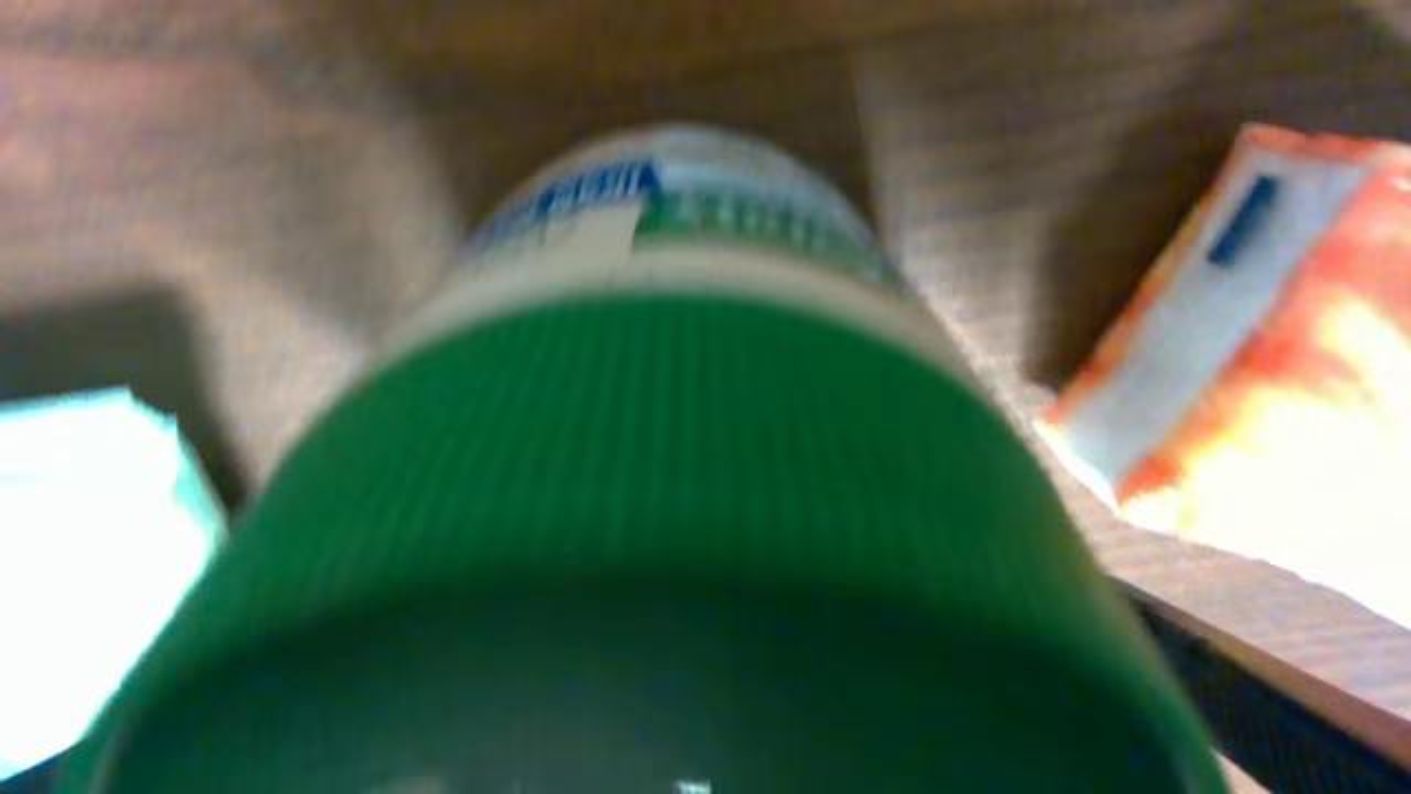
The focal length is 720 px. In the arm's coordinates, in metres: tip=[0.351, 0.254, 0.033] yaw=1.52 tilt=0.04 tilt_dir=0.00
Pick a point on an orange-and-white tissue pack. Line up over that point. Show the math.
Orange-and-white tissue pack: at (1226, 420)
Spot straight below the gripper: (699, 485)
Offset right in the picture ~ 0.067 m
Offset up in the picture ~ 0.030 m
Picture right, in the arm's axes = (cos(yaw), sin(yaw)) = (cos(1.52), sin(1.52)) = (0.051, 0.999)
Picture up, in the arm's axes = (-sin(yaw), cos(yaw)) = (-0.999, 0.051)
Move = offset right * picture right + offset up * picture up = 0.067 * (0.051, 0.999) + 0.030 * (-0.999, 0.051) = (-0.027, 0.068) m
New position = tip + move = (0.351, 0.254) + (-0.027, 0.068) = (0.324, 0.322) m
Distance to move = sqrt((-0.027)**2 + 0.068**2) = 0.073 m
Lined up before the move (within 0.02 m)? 0.073 >= 0.02, so no
